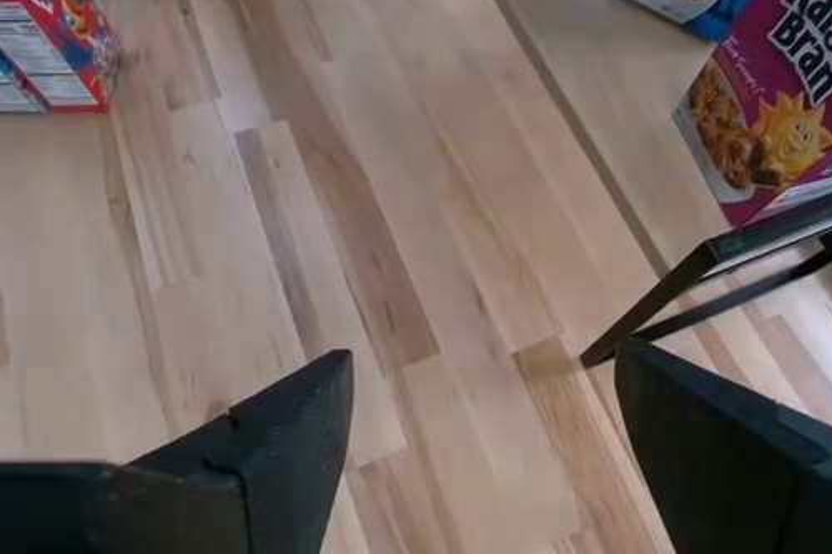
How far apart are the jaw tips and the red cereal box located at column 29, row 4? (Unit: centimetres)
41.5 centimeters
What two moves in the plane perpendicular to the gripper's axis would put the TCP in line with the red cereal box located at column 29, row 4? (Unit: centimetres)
Left 27.9 centimeters, up 9.5 centimeters
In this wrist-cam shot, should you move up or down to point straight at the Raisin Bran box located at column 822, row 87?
Up
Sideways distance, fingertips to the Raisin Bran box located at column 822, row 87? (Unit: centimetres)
Right 12.7 centimeters
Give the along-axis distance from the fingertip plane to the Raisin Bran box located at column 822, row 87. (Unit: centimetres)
10.5 centimeters
